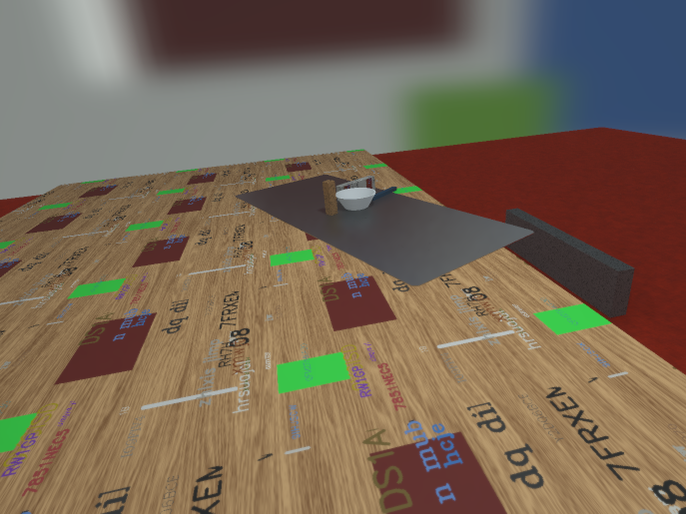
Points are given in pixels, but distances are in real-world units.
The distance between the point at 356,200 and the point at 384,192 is 127 mm.
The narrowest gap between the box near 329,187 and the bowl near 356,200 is 10 mm.
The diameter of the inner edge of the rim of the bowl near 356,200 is 81 mm.
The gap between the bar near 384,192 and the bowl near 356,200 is 17 mm.
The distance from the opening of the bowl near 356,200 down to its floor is 28 mm.
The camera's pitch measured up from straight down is 66°.
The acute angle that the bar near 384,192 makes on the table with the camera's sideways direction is 49°.
